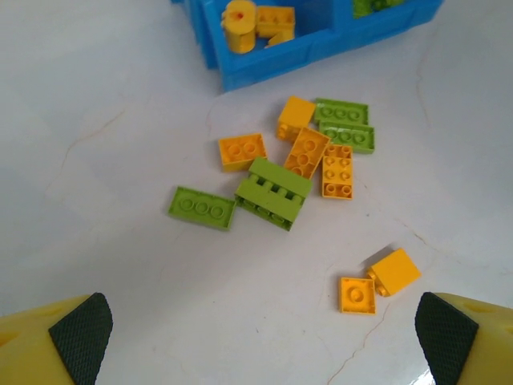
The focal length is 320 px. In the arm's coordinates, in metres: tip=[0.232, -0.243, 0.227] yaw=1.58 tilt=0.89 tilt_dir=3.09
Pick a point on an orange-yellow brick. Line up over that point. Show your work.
Orange-yellow brick: pixel (394, 272)
Spot straight below the gripper: (247, 329)
Error right in the image ≈ 0.138 m
Error up in the image ≈ 0.047 m
Image right, in the arm's axes = (cos(yaw), sin(yaw)) = (cos(1.58), sin(1.58)) = (-0.009, 1.000)
Image up, in the arm's axes = (-sin(yaw), cos(yaw)) = (-1.000, -0.009)
Move = error right × image right + error up × image up = 0.138 × (-0.009, 1.000) + 0.047 × (-1.000, -0.009) = (-0.048, 0.138) m
New position = tip + move = (0.232, -0.243) + (-0.048, 0.138) = (0.184, -0.105) m
Distance to move = √((-0.048)² + 0.138²) = 0.146 m
Lined up already (within 0.02 m)? 0.146 ≥ 0.02, so no
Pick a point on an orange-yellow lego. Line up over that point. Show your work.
Orange-yellow lego: pixel (239, 150)
Spot straight below the gripper: (247, 329)
Error right in the image ≈ -0.009 m
Error up in the image ≈ 0.176 m
Image right, in the arm's axes = (cos(yaw), sin(yaw)) = (cos(1.58), sin(1.58)) = (-0.009, 1.000)
Image up, in the arm's axes = (-sin(yaw), cos(yaw)) = (-1.000, -0.009)
Move = error right × image right + error up × image up = -0.009 × (-0.009, 1.000) + 0.176 × (-1.000, -0.009) = (-0.176, -0.011) m
New position = tip + move = (0.232, -0.243) + (-0.176, -0.011) = (0.056, -0.254) m
Distance to move = √((-0.176)² + (-0.011)²) = 0.176 m
Lined up already (within 0.02 m)? 0.176 ≥ 0.02, so no
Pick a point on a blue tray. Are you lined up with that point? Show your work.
Blue tray: pixel (326, 34)
Spot straight below the gripper: (247, 329)
Error right in the image ≈ 0.090 m
Error up in the image ≈ 0.309 m
Image right, in the arm's axes = (cos(yaw), sin(yaw)) = (cos(1.58), sin(1.58)) = (-0.009, 1.000)
Image up, in the arm's axes = (-sin(yaw), cos(yaw)) = (-1.000, -0.009)
Move = error right × image right + error up × image up = 0.090 × (-0.009, 1.000) + 0.309 × (-1.000, -0.009) = (-0.310, 0.087) m
New position = tip + move = (0.232, -0.243) + (-0.310, 0.087) = (-0.078, -0.156) m
Distance to move = √((-0.310)² + 0.087²) = 0.322 m
Lined up (within 0.02 m)? 0.322 ≥ 0.02, so no
